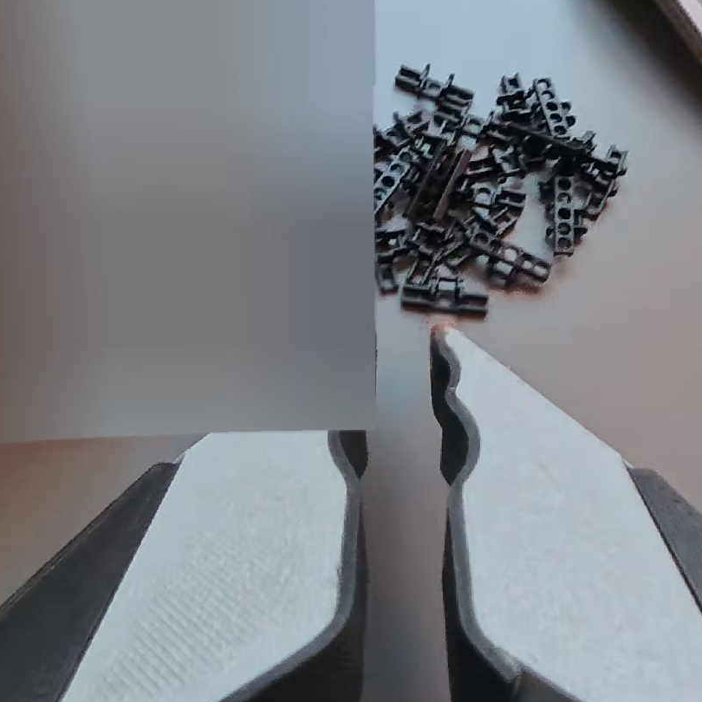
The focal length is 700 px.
<question>Which one is more distant from the lens: the surface at (603, 400) or the surface at (663, 577)? Reply in plain English.</question>
<answer>Of the surface at (603, 400) and the surface at (663, 577), the one with the larger depth is the surface at (603, 400).</answer>
<question>From the camera's viewpoint, is the surface at (155, 607) closer in than the surface at (562, 399)? Reply YES or NO.</question>
<answer>YES</answer>
<question>is the surface at (106, 562) behind the surface at (399, 131) depth-wise
Reply YES or NO.</question>
<answer>NO</answer>
